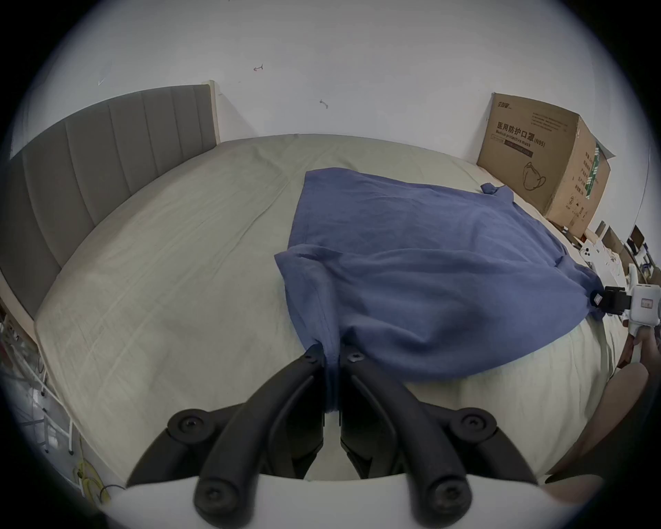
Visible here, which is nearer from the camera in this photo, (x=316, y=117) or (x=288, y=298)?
(x=288, y=298)

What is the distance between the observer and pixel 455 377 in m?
0.119

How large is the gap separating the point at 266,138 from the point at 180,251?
2.663 ft

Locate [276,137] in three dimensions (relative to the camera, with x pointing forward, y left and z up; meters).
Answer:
(0.745, 0.246, 0.576)

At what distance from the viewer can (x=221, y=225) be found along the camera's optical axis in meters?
0.235

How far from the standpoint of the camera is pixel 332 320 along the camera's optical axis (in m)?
0.119

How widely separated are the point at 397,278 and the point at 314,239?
10.1 cm

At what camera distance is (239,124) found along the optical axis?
79.1cm

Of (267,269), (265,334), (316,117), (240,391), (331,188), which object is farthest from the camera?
(316,117)

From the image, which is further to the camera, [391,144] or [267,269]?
[391,144]

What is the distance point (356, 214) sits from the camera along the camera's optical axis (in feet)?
0.870

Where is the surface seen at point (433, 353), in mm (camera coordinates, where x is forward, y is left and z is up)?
(127, -79, -67)

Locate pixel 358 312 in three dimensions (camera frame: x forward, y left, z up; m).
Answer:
(0.151, -0.022, -0.037)

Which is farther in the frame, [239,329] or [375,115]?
[375,115]

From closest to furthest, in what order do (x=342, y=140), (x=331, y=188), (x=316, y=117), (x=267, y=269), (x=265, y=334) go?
(x=265, y=334), (x=267, y=269), (x=331, y=188), (x=342, y=140), (x=316, y=117)

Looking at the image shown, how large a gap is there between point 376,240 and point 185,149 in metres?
0.879

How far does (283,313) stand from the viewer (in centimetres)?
15.3

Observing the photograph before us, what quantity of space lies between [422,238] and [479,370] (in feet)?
0.559

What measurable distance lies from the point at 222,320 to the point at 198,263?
8.5cm

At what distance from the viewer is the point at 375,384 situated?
0.216 ft

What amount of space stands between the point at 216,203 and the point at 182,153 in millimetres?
627

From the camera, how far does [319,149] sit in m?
0.549

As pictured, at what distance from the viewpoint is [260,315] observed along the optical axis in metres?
0.149
